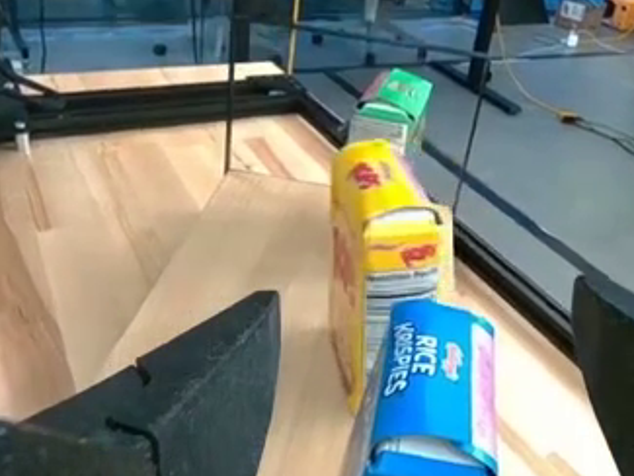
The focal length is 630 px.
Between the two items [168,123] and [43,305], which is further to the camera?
[168,123]

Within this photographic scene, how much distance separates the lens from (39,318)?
0.45m

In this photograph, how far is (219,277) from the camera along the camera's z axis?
0.43 metres

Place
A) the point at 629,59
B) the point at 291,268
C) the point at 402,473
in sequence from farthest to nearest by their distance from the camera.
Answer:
the point at 629,59
the point at 291,268
the point at 402,473

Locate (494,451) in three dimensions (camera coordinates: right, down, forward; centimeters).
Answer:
(5.0, 6.0, 17.8)

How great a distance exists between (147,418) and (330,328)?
0.34 metres

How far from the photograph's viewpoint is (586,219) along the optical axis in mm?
2426

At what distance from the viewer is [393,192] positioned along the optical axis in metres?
0.29

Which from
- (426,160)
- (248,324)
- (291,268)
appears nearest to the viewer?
(248,324)

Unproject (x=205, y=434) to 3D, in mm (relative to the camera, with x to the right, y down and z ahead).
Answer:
(-12, 21, 72)

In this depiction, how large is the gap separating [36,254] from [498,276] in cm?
36.8

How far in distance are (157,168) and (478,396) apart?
20.25 inches

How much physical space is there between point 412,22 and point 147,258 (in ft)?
13.88

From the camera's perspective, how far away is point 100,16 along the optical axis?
3577 mm

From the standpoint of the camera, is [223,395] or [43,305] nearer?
[223,395]

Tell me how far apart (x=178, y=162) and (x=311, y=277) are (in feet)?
0.91

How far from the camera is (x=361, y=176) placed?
0.995ft

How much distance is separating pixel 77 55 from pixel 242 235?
3.06 metres

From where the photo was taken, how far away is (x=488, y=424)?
0.604 feet

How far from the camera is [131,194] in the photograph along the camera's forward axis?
0.60m

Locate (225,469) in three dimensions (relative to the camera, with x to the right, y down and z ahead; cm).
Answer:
(-1.1, 2.8, 8.0)

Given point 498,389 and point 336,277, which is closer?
point 336,277

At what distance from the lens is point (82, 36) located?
3423 millimetres
